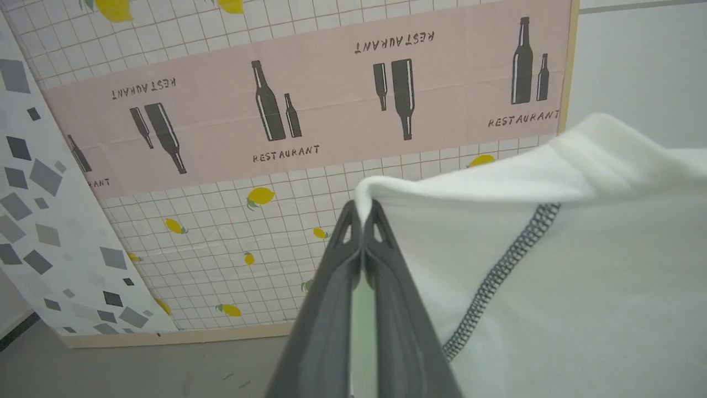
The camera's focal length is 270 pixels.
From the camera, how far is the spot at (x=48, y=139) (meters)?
0.653
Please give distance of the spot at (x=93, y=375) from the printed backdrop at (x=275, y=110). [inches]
46.4
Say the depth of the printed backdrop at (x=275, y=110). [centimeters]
63.8
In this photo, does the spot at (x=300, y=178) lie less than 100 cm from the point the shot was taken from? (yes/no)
Yes.
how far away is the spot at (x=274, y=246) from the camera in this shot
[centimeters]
79.1
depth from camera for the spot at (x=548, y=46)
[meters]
0.585
